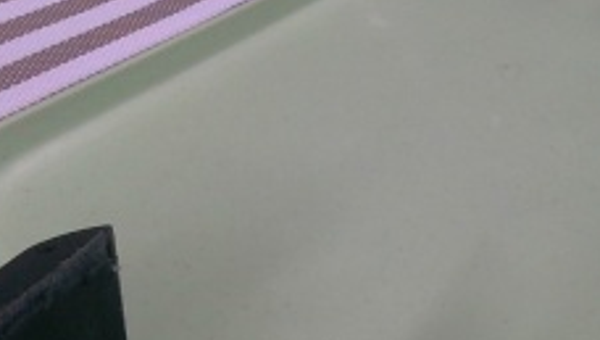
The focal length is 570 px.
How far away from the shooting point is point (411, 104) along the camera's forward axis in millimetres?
227

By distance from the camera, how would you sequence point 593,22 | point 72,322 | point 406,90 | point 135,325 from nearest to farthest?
point 72,322 → point 135,325 → point 406,90 → point 593,22

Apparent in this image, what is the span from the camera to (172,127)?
0.663ft

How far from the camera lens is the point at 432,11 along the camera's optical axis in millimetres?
273

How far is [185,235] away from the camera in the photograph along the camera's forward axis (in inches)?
6.81

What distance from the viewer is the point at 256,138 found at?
0.668 ft

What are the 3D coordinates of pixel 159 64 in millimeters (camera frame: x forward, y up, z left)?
(214, 38, 50)

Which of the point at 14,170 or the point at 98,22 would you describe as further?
the point at 98,22

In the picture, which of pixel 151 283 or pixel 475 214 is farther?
pixel 475 214

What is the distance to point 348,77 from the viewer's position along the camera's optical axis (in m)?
0.232

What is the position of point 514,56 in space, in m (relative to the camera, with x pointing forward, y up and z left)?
(0.257, 0.052, -0.099)

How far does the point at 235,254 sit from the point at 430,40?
0.469 feet

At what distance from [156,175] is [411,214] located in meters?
0.084

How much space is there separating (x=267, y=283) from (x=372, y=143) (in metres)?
0.071

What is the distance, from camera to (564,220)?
195mm

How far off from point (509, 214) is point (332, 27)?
11.4cm

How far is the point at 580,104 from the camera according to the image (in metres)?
0.241

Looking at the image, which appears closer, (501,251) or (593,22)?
(501,251)

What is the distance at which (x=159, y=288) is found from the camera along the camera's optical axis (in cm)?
16.1

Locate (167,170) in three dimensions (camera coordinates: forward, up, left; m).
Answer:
(0.189, 0.000, 0.043)

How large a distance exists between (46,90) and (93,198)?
57 mm

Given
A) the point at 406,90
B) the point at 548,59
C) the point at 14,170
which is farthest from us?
the point at 548,59

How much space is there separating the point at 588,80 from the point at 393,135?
0.109 metres
